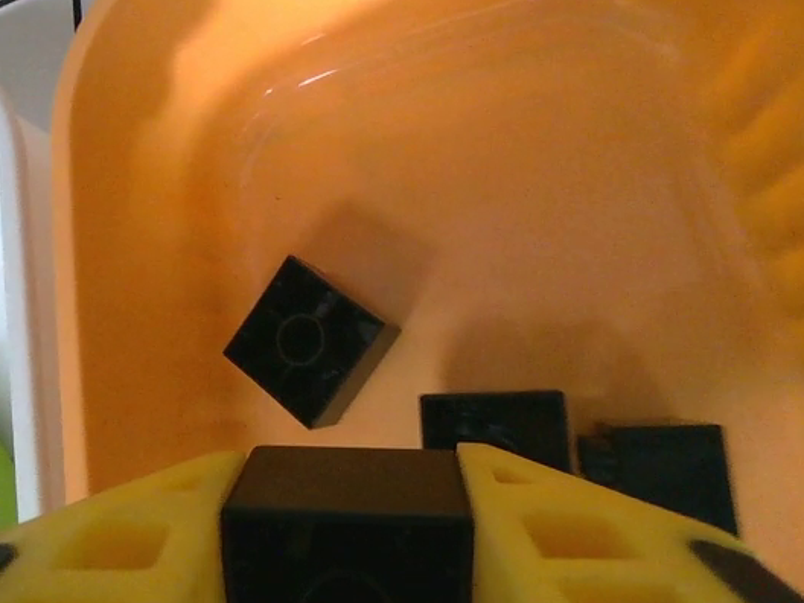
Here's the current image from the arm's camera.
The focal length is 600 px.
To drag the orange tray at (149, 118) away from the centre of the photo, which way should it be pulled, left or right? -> left
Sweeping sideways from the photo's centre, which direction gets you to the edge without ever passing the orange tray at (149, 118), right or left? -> right
